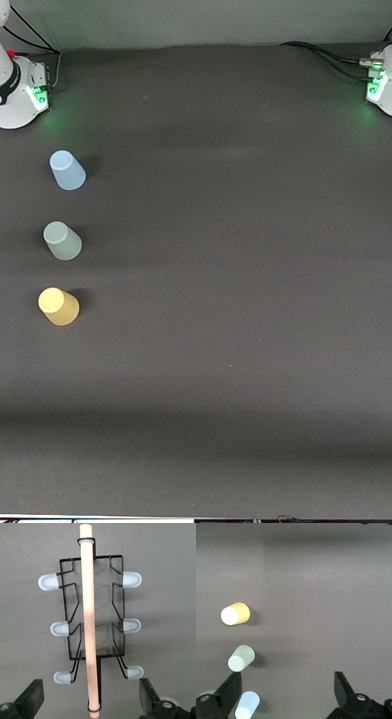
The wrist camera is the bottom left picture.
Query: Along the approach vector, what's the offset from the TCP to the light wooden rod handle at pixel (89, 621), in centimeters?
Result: 4.3 cm
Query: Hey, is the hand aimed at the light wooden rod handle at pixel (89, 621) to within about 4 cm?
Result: no
